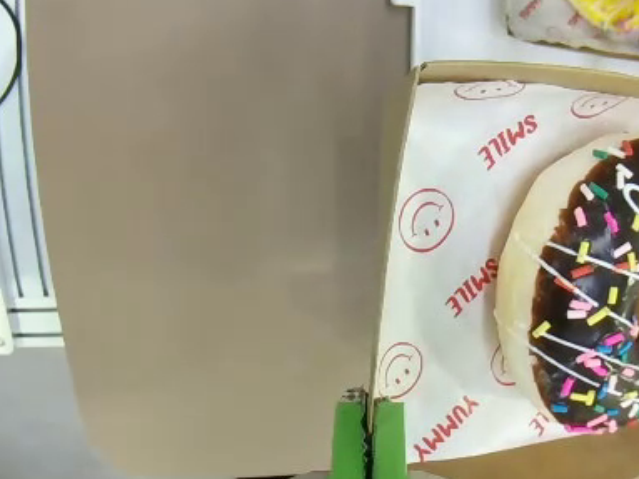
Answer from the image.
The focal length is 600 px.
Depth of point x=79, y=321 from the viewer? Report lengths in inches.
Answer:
17.8 inches
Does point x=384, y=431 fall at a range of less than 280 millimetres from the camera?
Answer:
yes
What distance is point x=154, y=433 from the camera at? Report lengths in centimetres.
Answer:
49.3 centimetres
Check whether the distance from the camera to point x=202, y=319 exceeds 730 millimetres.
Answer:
no
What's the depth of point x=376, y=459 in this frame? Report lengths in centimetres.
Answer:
12.1 centimetres
